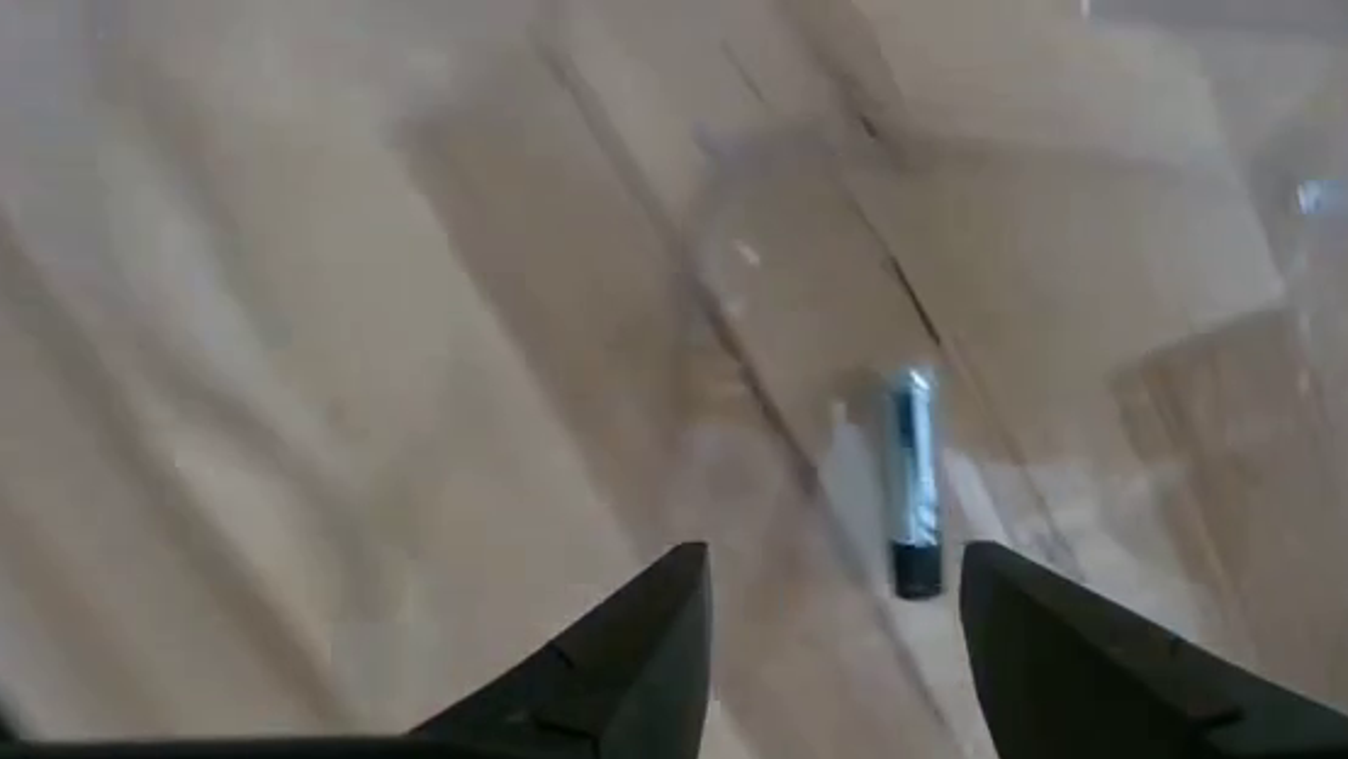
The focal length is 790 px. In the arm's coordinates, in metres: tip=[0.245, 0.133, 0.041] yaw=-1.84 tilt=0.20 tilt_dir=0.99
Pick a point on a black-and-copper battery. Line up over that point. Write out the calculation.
Black-and-copper battery: at (913, 385)
Going straight down, the gripper lands at: (877, 460)
Gap right in the image ≈ 0.006 m
Gap up in the image ≈ 0.015 m
Image right, in the arm's axes = (cos(yaw), sin(yaw)) = (cos(-1.84), sin(-1.84)) = (-0.266, -0.964)
Image up, in the arm's axes = (-sin(yaw), cos(yaw)) = (0.964, -0.266)
Move = gap right × image right + gap up × image up = 0.006 × (-0.266, -0.964) + 0.015 × (0.964, -0.266) = (0.013, -0.010) m
Target = tip + move = (0.245, 0.133) + (0.013, -0.010) = (0.258, 0.123) m
Length of the move = √(0.013² + (-0.010)²) = 0.016 m
Lined up before the move (within 0.02 m)? 0.016 < 0.02, so yes
